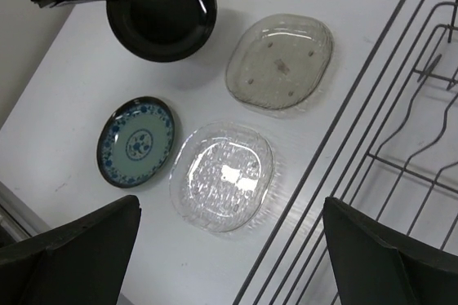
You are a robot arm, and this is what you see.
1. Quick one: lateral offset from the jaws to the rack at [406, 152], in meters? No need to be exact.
Something like 0.19 meters right.
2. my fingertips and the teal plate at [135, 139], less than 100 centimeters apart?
yep
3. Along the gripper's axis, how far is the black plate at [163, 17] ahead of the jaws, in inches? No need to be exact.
14 inches forward.
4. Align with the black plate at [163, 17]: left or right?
The black plate at [163, 17]? left.
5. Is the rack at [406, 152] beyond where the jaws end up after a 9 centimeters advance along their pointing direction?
yep
